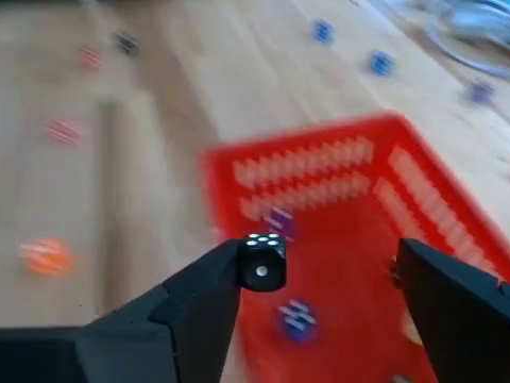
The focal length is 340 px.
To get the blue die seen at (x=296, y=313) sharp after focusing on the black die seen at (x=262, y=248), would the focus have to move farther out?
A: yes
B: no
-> A
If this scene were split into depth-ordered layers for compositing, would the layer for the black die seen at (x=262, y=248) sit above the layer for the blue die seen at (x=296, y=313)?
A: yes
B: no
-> A
